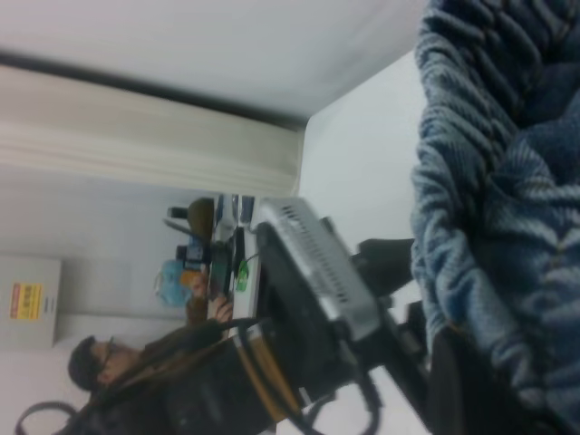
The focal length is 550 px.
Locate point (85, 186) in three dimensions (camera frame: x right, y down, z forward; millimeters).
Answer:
(-953, -172, 2647)

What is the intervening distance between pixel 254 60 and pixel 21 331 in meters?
2.18

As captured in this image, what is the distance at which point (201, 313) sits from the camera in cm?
246.5

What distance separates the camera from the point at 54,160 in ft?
2.84

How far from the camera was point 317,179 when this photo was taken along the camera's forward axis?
879 mm

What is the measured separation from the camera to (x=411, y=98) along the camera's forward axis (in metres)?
0.61

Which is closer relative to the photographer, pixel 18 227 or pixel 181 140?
pixel 181 140

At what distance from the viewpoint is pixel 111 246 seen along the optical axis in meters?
2.70

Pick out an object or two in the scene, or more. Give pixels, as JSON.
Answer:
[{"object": "lifted waistband", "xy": [470, 153]}]

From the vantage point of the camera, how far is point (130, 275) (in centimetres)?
272.9

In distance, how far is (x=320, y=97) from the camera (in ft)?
3.12

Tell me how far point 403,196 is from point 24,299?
2.36 metres

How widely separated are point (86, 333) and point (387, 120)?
7.739 ft

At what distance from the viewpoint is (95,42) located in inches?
31.55

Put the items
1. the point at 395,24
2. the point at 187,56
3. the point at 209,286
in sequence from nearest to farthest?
the point at 395,24 → the point at 187,56 → the point at 209,286

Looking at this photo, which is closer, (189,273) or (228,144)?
(228,144)

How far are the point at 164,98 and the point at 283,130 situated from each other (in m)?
0.23

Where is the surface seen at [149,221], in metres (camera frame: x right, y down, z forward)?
(-0.681, -0.003, 2.760)
